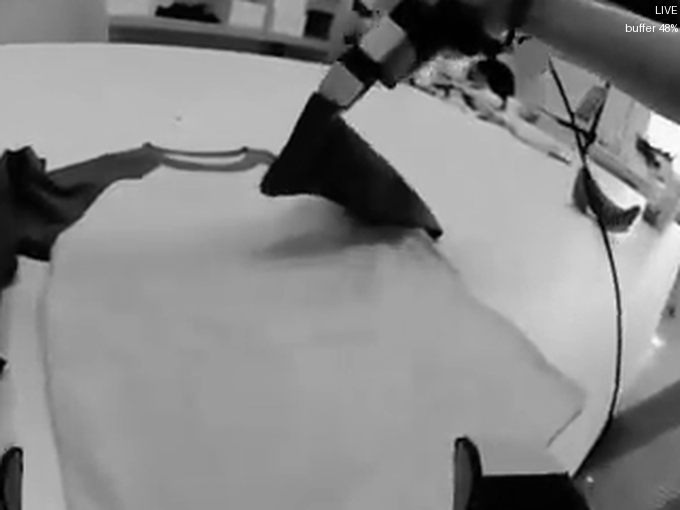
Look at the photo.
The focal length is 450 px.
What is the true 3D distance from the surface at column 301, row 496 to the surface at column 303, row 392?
0.068m.
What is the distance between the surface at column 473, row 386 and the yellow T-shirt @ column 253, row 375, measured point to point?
0.160m.
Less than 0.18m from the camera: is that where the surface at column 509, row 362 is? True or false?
False.
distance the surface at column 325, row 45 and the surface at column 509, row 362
2.646m.
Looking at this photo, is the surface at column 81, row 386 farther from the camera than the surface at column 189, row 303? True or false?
False.
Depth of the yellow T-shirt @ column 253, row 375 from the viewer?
0.247m.
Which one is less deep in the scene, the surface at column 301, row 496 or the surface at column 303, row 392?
The surface at column 301, row 496.
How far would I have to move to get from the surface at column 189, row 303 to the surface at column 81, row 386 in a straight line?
0.096m.
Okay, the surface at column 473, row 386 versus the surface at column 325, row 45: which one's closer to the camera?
The surface at column 473, row 386.
